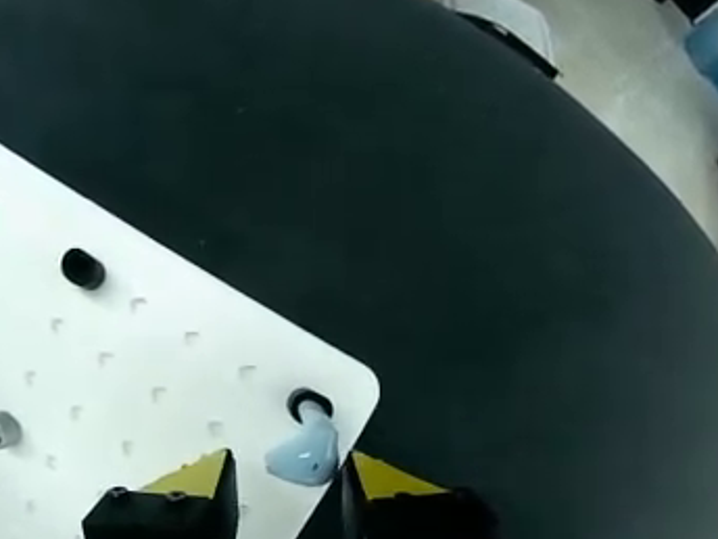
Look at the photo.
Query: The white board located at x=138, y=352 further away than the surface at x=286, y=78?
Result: nope
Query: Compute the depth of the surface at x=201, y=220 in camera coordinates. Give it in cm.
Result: It's roughly 14.0 centimetres from the lens.
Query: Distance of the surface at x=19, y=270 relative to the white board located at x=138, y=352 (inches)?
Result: My estimate is 2.0 inches.
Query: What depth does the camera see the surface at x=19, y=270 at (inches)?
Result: 4.4 inches or so.
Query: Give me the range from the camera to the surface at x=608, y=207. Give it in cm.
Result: Roughly 19.3 centimetres.
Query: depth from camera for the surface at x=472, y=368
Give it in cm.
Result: 15.6 centimetres from the camera.
